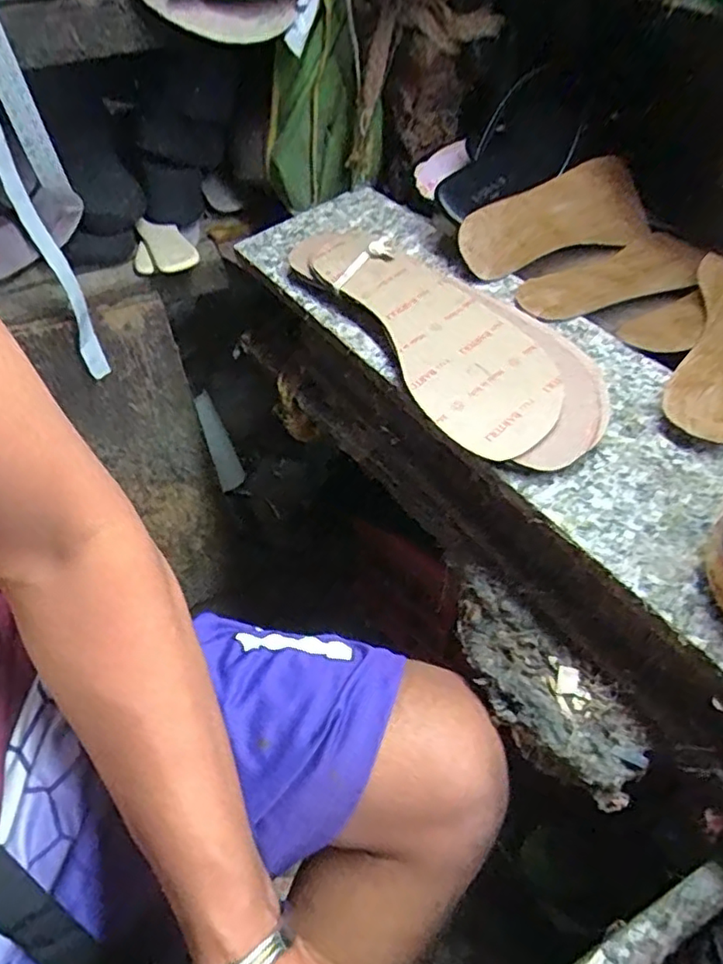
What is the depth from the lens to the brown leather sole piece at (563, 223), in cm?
52.4
